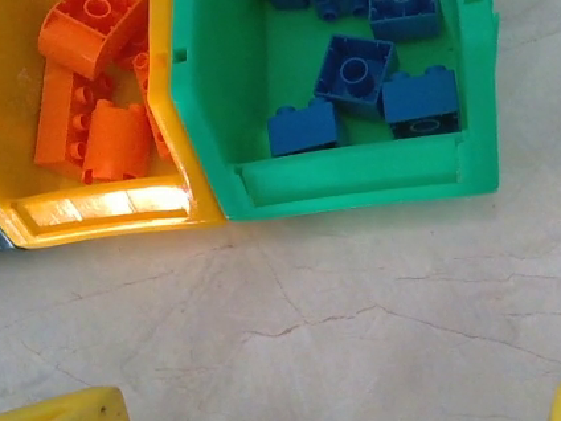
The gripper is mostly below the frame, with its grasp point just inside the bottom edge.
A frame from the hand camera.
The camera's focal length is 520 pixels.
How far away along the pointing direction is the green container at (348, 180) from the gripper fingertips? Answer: Around 13.8 centimetres forward.
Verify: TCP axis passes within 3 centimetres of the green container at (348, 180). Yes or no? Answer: yes
